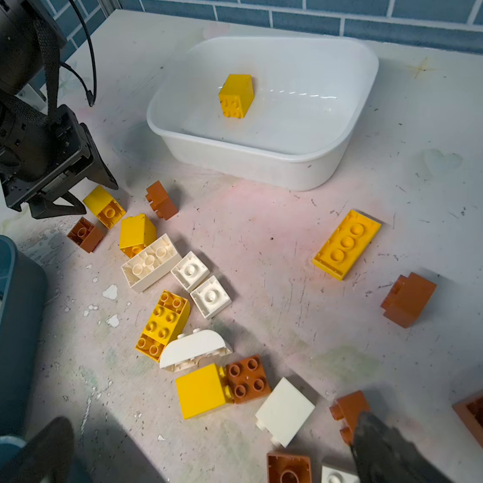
* **fingertips to the white container seen at x=318, y=120 along approach axis:** 33.5 cm.
* **Up/down (gripper camera) from the gripper axis to the white container seen at x=318, y=120:** Up.
* **the white container seen at x=318, y=120 side relative to gripper (left/right):** Right.
